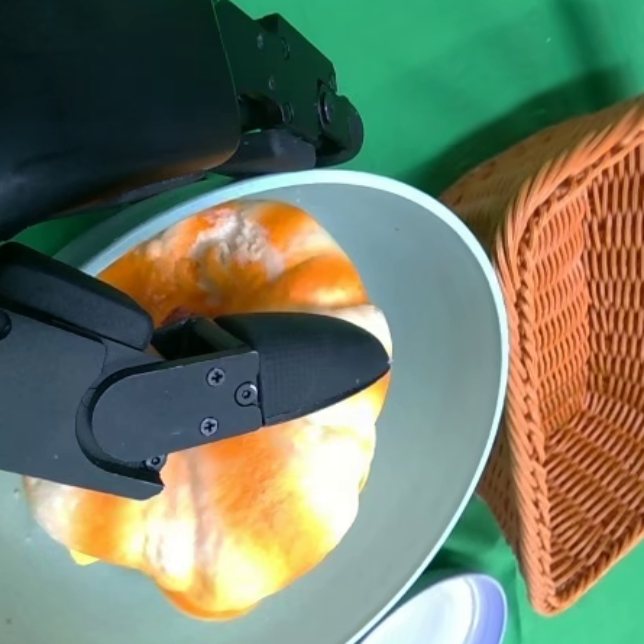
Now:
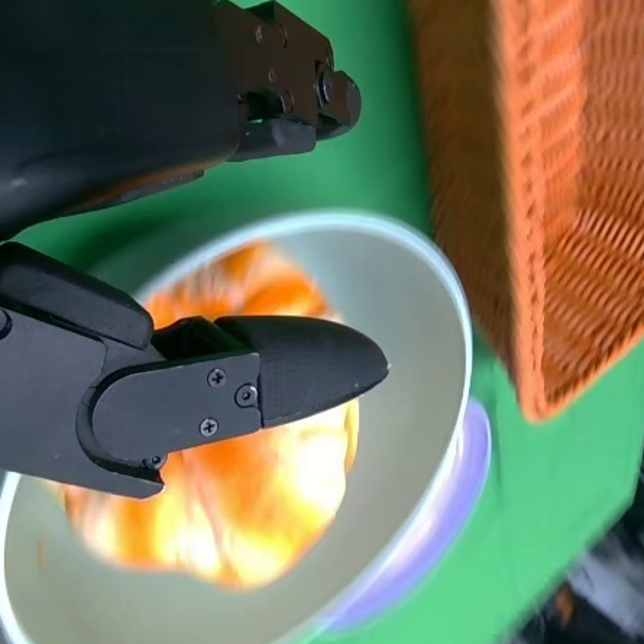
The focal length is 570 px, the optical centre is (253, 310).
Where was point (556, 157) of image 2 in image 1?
[559, 357]
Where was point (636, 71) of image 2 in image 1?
[633, 287]
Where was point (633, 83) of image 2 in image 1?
[631, 295]
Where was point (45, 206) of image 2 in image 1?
on the gripper
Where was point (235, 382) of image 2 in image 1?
moved
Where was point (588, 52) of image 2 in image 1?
[589, 267]
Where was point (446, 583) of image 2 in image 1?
out of view
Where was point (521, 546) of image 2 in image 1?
out of view
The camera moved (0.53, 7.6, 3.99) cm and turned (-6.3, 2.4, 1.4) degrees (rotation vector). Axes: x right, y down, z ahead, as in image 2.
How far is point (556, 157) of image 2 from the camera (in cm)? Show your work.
In image 1: (559, 357)
Lens distortion: small
Without the rotation = (559, 357) rotated by (6.3, -2.4, -1.4) degrees = (529, 287)
Parallax in y = 287 - 157 = 130 px
Pixels from centre = 287 - 310 = -23 px
Depth = (focal length * move down - pixels from centre * move ahead) / parallax = (570 * 7.6 - (-23) * 3.99) / 130 = (4332 - (-91.77)) / 130 = 4423.77 / 130 = 34.0 cm
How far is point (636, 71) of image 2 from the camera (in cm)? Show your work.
In image 1: (633, 287)
Lens distortion: too large to triangulate
Depth ≈ 31.7 cm
